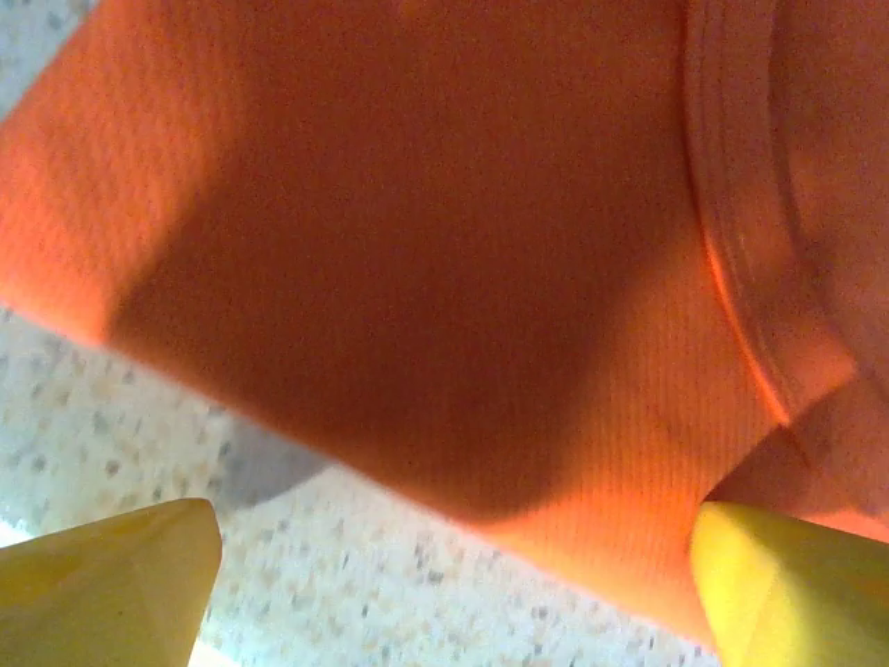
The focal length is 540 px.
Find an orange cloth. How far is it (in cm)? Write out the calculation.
Position in the image: (399, 228)
Opposite edges: (85, 27), (754, 354)
Size in the image = √((754 − 85)² + (354 − 27)²) = 745 px
True size ≈ 11.9 cm
Distance = focal length × true size ÷ size in the image = 540 × 11.9 ÷ 745 = 8.6 cm
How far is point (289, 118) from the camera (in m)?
0.079
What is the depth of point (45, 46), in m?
0.079
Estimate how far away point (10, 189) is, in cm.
7.2
